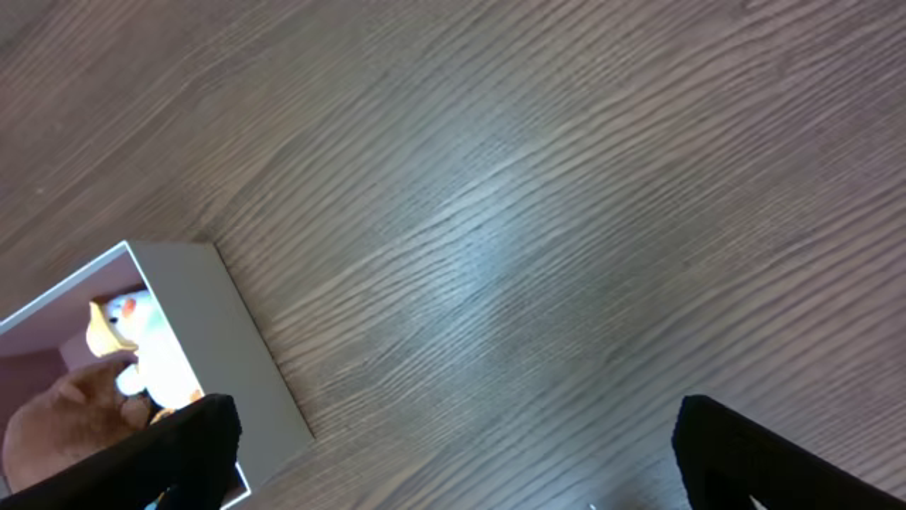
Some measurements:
What direction, left or right, puts the gripper in line with the brown plush toy?
left
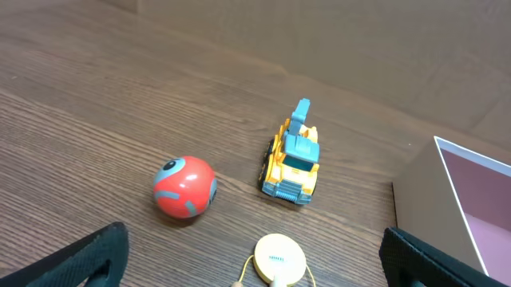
What direction, left or right, puts the gripper in line with the toy at pixel x=185, y=180?
left
